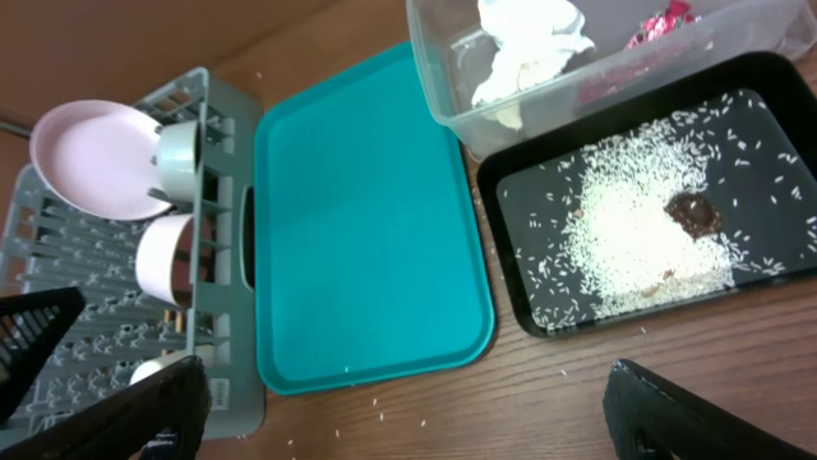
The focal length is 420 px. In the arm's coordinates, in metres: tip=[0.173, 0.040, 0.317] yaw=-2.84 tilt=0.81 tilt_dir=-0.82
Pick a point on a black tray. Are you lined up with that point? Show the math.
Black tray: at (758, 77)
Spot straight below the gripper: (552, 358)
Error right in the image: about 0.194 m
Error up in the image: about 0.236 m
Image right, in the arm's axes = (cos(yaw), sin(yaw)) = (cos(-2.84), sin(-2.84)) = (-0.955, -0.297)
Image up, in the arm's axes = (-sin(yaw), cos(yaw)) = (0.297, -0.955)
Move = error right * image right + error up * image up = 0.194 * (-0.955, -0.297) + 0.236 * (0.297, -0.955) = (-0.115, -0.283) m
New position = tip + move = (0.173, 0.040) + (-0.115, -0.283) = (0.058, -0.243) m
Length of the move = sqrt((-0.115)^2 + (-0.283)^2) = 0.305 m
Lined up (within 0.02 m)? 0.305 >= 0.02, so no
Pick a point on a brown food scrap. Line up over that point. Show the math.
Brown food scrap: at (691, 210)
Spot straight below the gripper: (552, 358)
Error right in the image: about 0.124 m
Error up in the image: about 0.120 m
Image right, in the arm's axes = (cos(yaw), sin(yaw)) = (cos(-2.84), sin(-2.84)) = (-0.955, -0.297)
Image up, in the arm's axes = (-sin(yaw), cos(yaw)) = (0.297, -0.955)
Move = error right * image right + error up * image up = 0.124 * (-0.955, -0.297) + 0.120 * (0.297, -0.955) = (-0.083, -0.151) m
New position = tip + move = (0.173, 0.040) + (-0.083, -0.151) = (0.090, -0.111) m
Length of the move = sqrt((-0.083)^2 + (-0.151)^2) = 0.172 m
Already lined up (within 0.02 m)? 0.172 >= 0.02, so no
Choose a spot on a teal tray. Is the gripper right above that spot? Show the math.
Teal tray: at (375, 306)
Spot straight below the gripper: (552, 358)
Error right in the image: about -0.188 m
Error up in the image: about 0.054 m
Image right, in the arm's axes = (cos(yaw), sin(yaw)) = (cos(-2.84), sin(-2.84)) = (-0.955, -0.297)
Image up, in the arm's axes = (-sin(yaw), cos(yaw)) = (0.297, -0.955)
Move = error right * image right + error up * image up = -0.188 * (-0.955, -0.297) + 0.054 * (0.297, -0.955) = (0.196, 0.004) m
New position = tip + move = (0.173, 0.040) + (0.196, 0.004) = (0.369, 0.044) m
Length of the move = sqrt(0.196^2 + 0.004^2) = 0.196 m
Lined up (within 0.02 m)? 0.196 >= 0.02, so no
